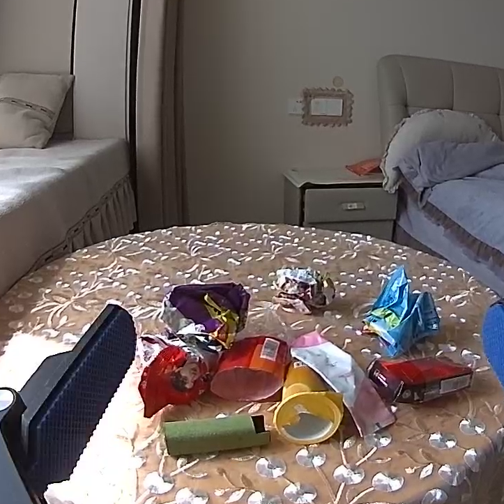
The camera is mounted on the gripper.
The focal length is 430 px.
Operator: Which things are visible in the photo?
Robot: Crumpled wrappers, a yellow cylindrical container, a green cylindrical object and red packaging lie on a round, patterned table covering, with beds, pillows, a curtain and a nightstand behind.
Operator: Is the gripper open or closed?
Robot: Open
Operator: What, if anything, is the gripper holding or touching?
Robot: Nothing
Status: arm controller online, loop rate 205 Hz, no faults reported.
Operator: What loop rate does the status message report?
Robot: The reported loop rate is 205 Hz.
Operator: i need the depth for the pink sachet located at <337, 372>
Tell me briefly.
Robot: 382mm, roughly.
